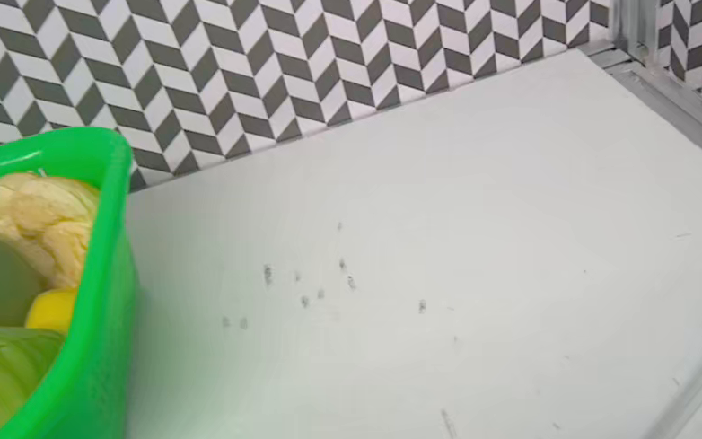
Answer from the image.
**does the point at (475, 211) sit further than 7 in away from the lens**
yes

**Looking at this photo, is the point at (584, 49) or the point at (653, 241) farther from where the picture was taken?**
the point at (584, 49)

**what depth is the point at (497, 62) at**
22.6 in

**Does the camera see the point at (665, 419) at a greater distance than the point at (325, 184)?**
no

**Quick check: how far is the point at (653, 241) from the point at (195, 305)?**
11.4 in

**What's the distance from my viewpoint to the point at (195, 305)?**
15.7 in

